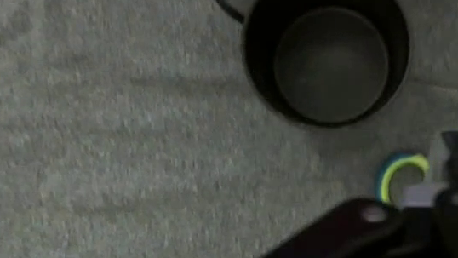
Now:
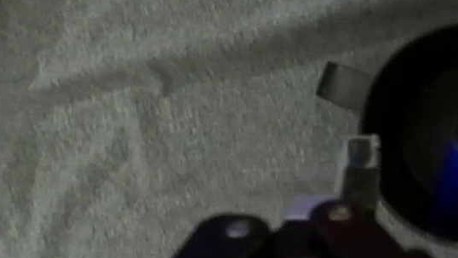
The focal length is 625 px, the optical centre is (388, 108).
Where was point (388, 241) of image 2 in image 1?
on the gripper
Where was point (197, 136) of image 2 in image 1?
[97, 22]
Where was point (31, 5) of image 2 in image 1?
out of view
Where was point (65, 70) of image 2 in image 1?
out of view
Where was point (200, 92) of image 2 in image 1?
out of view
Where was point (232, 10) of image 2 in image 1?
out of view
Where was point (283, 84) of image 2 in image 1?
out of view
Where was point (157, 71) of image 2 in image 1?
out of view
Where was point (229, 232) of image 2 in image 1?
on the gripper
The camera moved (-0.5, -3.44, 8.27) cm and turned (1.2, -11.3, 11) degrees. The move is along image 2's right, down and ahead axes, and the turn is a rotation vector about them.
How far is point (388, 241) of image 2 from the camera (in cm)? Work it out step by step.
Match in image 1: it moves with the camera, so can't triangulate
Depth by eye ≈ 11.0 cm
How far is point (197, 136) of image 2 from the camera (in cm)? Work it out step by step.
Match in image 1: (97, 22)
Lens distortion: small
Corrected for the turn = (97, 22) rotated by (-1.2, 11.3, -11) degrees = (227, 82)
Disparity in y = 82 - 136 = -54 px
Pixels from centre = 82 - 108 = -26 px
Depth = (focal length × move down - pixels from centre × move ahead) / disparity = (625 × (-3.44) - (-26) × 8.27) / (-54) = (-2150 - (-215.02)) / (-54) = -1934.98 / (-54) = 35.8 cm
